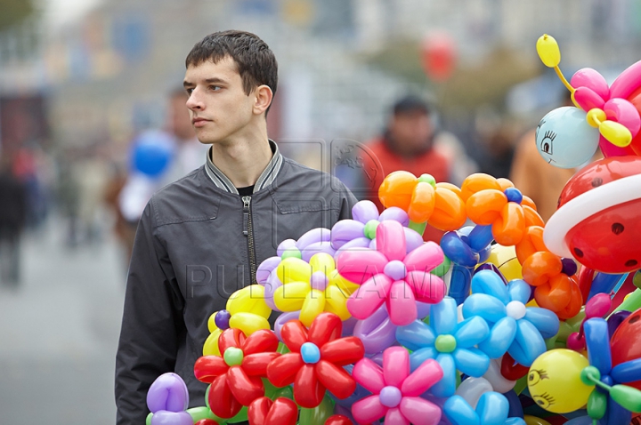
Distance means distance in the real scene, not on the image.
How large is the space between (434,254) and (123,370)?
57.4 inches

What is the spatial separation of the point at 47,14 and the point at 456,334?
44452 mm

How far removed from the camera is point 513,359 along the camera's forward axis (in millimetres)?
4551

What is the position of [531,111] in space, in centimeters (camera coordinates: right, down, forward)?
(682, -326, 5828)

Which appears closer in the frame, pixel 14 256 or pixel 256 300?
pixel 256 300

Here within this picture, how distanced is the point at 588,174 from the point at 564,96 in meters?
5.27

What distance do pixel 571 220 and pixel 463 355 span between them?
41 centimetres

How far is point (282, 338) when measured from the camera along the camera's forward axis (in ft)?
14.5

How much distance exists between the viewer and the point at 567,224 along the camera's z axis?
4.29 m

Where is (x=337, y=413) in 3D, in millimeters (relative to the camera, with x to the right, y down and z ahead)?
(44, 513, 4598)

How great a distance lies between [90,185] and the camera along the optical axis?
37.2 metres

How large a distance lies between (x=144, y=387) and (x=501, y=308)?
152 centimetres

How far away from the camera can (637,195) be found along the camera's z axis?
4.14 metres

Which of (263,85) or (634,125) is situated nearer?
(634,125)

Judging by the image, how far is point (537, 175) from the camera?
10320mm

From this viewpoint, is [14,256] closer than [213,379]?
No

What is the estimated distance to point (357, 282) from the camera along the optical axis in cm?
437

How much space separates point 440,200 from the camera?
462cm

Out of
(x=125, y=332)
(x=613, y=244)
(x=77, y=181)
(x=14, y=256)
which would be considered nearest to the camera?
(x=613, y=244)

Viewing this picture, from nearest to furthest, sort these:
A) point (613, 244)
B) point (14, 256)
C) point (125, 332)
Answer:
point (613, 244)
point (125, 332)
point (14, 256)

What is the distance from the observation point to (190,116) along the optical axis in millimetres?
5488

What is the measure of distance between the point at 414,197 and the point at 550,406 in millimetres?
668

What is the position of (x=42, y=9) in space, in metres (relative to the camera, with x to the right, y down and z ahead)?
(-6.84, -5.00, 44.44)
